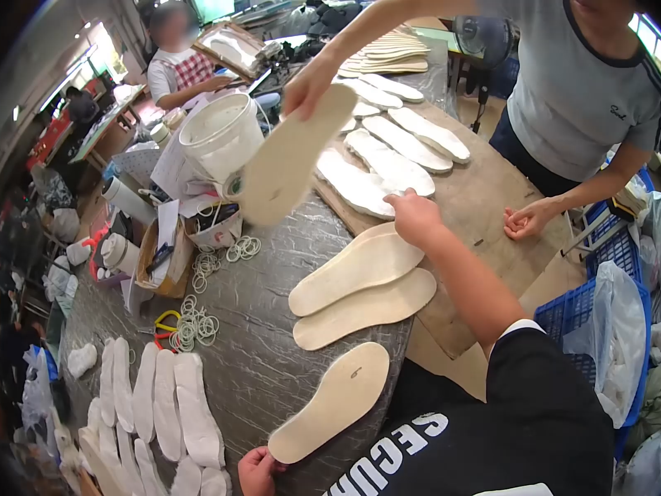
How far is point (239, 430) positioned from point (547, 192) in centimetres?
89.6

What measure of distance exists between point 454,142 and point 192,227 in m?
0.690

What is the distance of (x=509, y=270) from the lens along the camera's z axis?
0.417 m

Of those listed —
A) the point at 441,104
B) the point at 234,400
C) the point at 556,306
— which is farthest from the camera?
the point at 556,306

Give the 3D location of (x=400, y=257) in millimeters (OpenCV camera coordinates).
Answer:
(127, 16, 453)

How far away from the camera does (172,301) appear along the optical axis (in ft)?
1.816

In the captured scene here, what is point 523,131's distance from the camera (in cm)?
43.5

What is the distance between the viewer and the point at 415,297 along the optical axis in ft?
1.400

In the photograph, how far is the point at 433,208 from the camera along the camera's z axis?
387 millimetres

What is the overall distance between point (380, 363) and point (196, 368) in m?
0.377

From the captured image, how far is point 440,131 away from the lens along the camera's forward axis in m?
0.583

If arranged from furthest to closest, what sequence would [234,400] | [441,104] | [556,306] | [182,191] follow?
[556,306] > [441,104] > [182,191] > [234,400]

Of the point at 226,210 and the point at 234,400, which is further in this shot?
the point at 226,210

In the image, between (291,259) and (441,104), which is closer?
(291,259)

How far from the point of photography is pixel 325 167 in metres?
0.592

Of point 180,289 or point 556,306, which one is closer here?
point 180,289

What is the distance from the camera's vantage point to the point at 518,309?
283 millimetres

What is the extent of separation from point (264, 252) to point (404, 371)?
40.3cm

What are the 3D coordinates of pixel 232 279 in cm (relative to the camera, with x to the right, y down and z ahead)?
(-21.9, 6.8, 53.7)

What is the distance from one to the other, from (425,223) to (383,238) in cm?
12.1

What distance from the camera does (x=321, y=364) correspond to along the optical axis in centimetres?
42.2

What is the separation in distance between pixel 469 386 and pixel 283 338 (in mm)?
402

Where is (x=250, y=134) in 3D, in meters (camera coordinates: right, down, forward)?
(-0.200, -0.282, 0.565)
